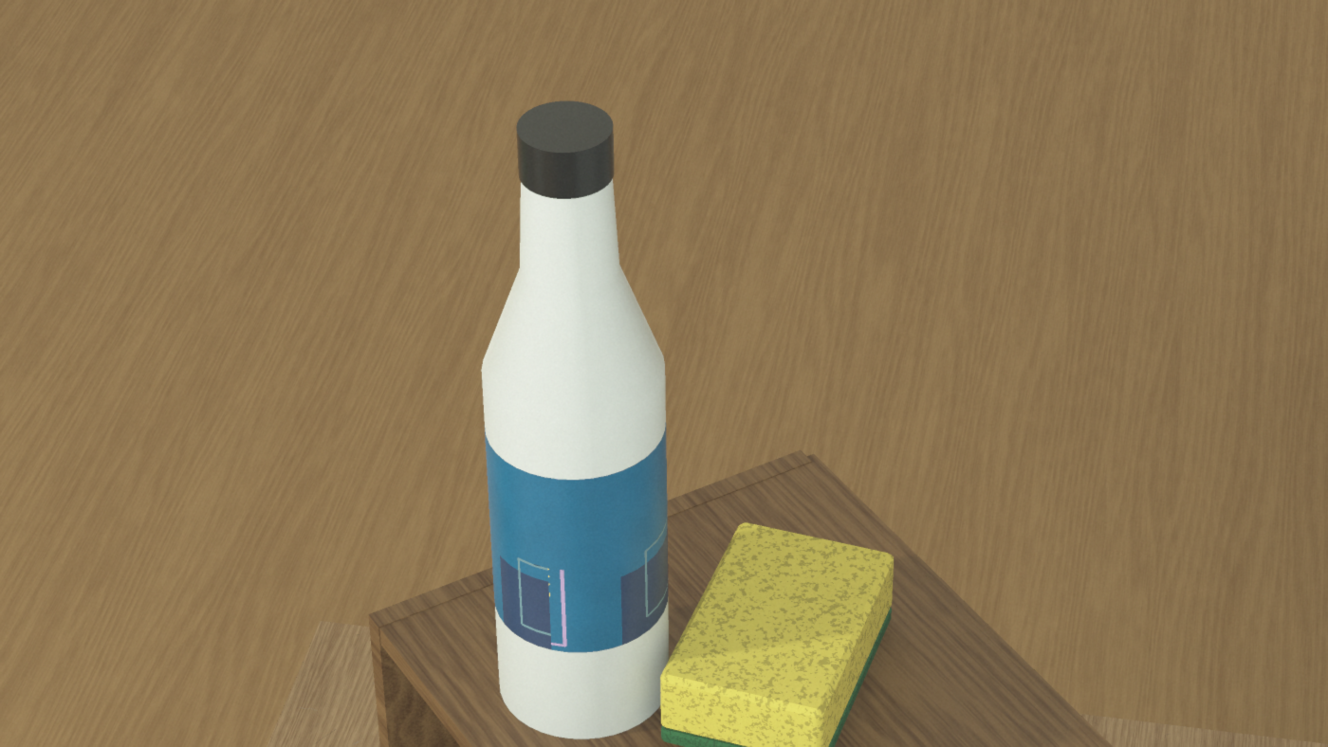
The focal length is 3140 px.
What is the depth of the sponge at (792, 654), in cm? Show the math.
Real span ~ 6.4 cm
Edge pixels: (694, 611), (862, 685)
Span in pixels = sqrt((862 - 694)**2 + (685 - 611)**2) = 184 px
Distance from the camera = focal length * real span / span in pixels = 3140 * 6.4 / 184 = 109.2 cm
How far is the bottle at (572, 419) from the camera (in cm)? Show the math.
Real span ~ 5.9 cm
Edge pixels: (485, 422), (665, 417)
Span in pixels = sqrt((665 - 485)**2 + (422 - 417)**2) = 180 px
Distance from the camera = focal length * real span / span in pixels = 3140 * 5.9 / 180 = 102.9 cm
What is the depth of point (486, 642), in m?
1.125
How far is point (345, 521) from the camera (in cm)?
336.6
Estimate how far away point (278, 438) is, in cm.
348.4
